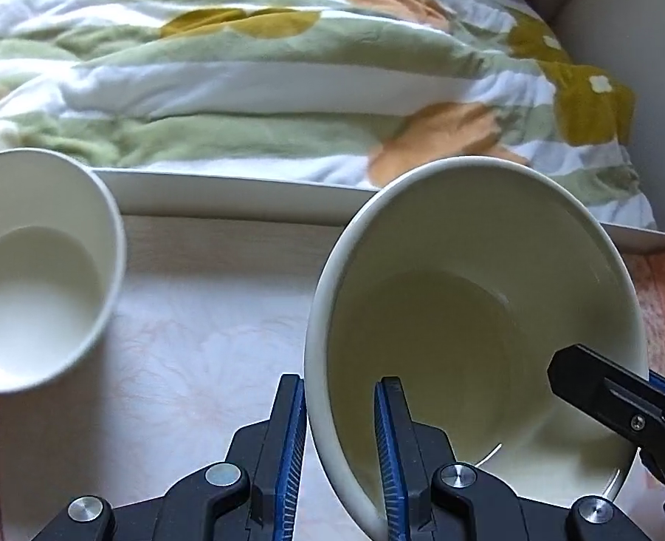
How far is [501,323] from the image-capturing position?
6.25 inches

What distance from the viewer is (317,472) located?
8.48 inches

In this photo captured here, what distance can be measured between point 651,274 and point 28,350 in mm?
534

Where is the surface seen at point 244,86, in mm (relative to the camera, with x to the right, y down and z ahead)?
(-102, -212, 494)

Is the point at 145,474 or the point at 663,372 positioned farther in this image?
the point at 663,372

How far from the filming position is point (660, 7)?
2.619 feet

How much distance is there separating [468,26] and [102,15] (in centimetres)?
70.4

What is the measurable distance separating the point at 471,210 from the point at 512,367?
0.066 metres

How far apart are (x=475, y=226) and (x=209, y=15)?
599 millimetres

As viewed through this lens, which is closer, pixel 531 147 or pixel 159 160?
pixel 159 160

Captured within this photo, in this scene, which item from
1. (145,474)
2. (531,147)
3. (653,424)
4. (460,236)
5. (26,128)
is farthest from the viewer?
(531,147)

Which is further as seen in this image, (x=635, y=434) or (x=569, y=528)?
(x=635, y=434)

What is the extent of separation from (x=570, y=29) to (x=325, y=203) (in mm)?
1317

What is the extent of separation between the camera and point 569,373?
0.132m

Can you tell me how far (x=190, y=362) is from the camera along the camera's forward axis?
21.7cm

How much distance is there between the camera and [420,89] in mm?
613

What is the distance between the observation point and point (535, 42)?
87.9cm

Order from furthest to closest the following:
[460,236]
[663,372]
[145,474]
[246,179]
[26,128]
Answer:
[26,128] → [663,372] → [246,179] → [145,474] → [460,236]

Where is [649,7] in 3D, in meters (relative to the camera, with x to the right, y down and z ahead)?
(0.821, -0.694, 0.832)

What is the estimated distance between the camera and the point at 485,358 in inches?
6.26

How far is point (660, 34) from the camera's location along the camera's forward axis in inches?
32.18

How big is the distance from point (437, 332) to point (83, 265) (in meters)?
0.178

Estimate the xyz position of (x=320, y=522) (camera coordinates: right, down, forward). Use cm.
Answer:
(-0.6, 12.5, 20.4)
